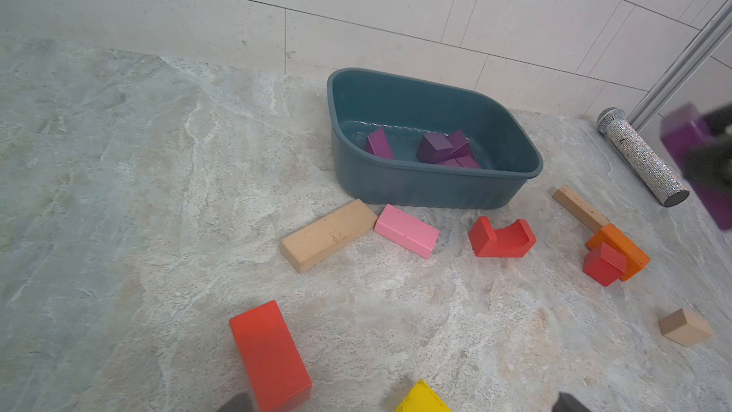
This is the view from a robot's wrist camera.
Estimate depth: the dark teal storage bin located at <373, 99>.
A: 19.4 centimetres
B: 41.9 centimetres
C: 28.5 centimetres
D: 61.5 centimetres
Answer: B
